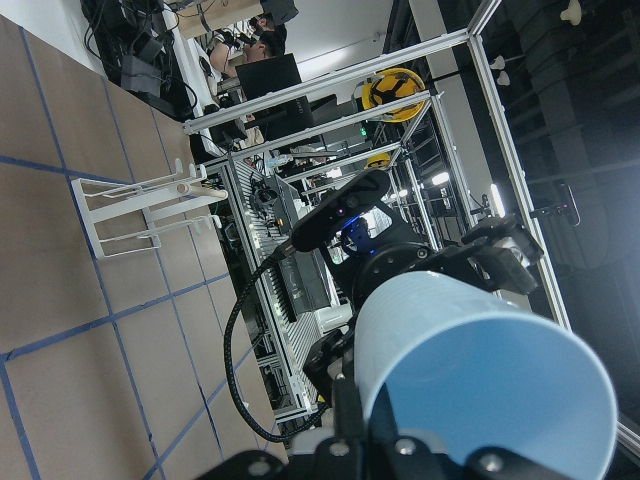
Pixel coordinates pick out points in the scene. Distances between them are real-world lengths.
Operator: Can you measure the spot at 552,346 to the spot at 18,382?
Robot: About 55.3cm apart.
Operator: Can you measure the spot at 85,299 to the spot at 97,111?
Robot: About 40.9cm apart.
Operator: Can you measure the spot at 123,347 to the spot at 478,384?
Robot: About 66.9cm apart.
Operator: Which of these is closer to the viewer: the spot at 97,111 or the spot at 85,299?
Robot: The spot at 85,299 is the nearer one.
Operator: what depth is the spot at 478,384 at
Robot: 19.3cm or so.
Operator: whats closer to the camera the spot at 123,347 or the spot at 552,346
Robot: the spot at 552,346
